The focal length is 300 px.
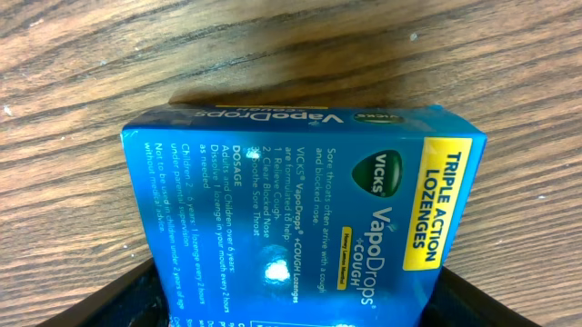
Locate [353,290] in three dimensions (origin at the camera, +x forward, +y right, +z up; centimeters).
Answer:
(7.5, 1.7, -3.3)

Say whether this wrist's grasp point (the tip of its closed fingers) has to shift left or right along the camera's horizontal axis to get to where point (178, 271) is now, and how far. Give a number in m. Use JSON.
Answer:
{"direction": "left", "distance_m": 0.029}

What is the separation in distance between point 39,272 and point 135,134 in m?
0.102

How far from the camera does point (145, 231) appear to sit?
2.89 inches

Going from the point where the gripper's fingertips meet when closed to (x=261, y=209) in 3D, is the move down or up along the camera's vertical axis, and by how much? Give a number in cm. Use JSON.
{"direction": "up", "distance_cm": 2.4}

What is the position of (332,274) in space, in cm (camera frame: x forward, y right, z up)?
(7.4, 1.1, -2.8)

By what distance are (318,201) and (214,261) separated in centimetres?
3.2

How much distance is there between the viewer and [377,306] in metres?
0.077

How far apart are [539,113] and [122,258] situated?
15.5cm

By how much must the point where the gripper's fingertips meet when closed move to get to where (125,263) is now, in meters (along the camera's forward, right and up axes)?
(0.023, -0.065, -0.006)

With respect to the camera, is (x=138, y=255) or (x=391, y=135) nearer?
(x=391, y=135)

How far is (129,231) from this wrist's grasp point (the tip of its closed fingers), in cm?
6.2

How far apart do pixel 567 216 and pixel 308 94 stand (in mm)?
104

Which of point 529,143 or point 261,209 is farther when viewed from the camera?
point 529,143

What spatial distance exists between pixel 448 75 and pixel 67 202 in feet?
0.441

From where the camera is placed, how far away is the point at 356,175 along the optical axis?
6.3 centimetres

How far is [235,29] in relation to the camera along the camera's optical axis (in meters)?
0.082

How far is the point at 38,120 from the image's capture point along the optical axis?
0.093 metres

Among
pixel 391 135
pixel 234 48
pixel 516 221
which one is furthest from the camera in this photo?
pixel 516 221

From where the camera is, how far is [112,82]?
0.088 m

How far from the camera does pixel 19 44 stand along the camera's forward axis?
0.274 ft

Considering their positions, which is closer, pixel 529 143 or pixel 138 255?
pixel 529 143

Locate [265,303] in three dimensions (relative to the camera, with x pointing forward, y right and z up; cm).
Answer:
(7.9, -0.6, -3.8)

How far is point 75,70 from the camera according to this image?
86 mm

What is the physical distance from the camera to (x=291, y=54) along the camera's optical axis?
8.4 centimetres

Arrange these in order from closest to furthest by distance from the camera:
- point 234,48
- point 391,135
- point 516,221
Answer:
point 391,135, point 234,48, point 516,221

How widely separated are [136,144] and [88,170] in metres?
0.050
